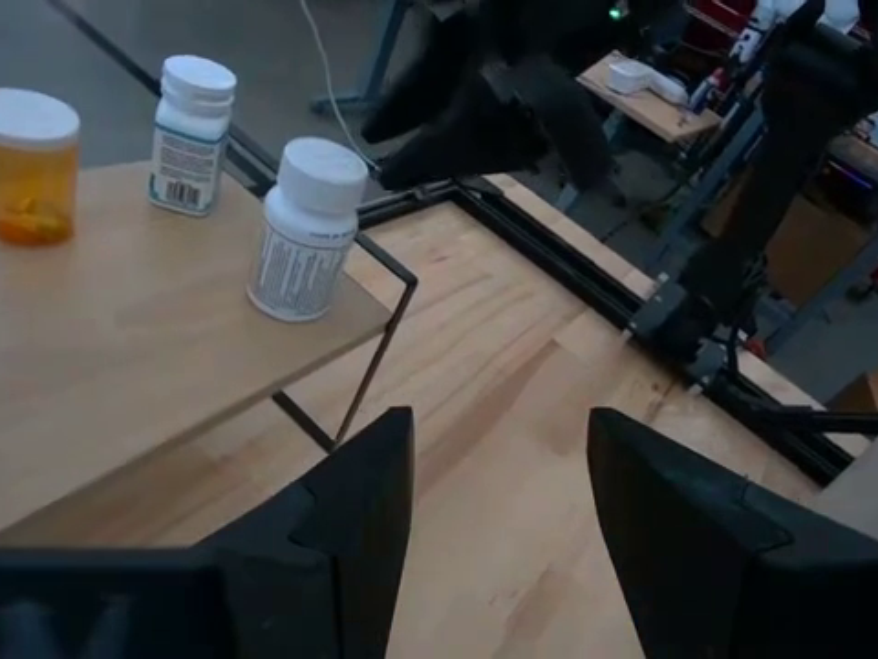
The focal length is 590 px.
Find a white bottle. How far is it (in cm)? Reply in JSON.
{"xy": [198, 85], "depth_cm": 32.5}
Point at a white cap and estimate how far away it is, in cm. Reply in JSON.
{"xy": [19, 118], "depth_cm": 27.6}
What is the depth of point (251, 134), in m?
2.404
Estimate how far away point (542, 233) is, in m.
0.850
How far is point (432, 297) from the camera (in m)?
0.665
